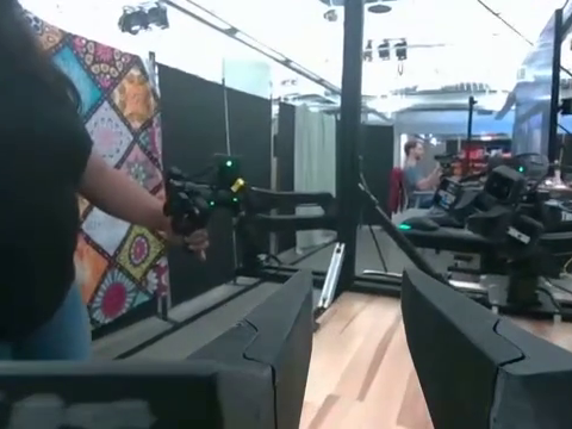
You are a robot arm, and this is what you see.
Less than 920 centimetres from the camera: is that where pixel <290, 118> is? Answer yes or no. Yes
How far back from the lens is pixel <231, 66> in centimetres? Approximately 348 centimetres.
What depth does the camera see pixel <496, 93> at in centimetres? Depth: 415 centimetres.
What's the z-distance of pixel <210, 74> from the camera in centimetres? Approximately 324 centimetres.
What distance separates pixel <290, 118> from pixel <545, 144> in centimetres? About 323 centimetres.
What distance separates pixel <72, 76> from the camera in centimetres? Its depth is about 202 centimetres.
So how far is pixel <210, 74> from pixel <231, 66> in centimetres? Straight line: 32 centimetres.
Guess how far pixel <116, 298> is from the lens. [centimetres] The camera is 237 centimetres from pixel <116, 298>.
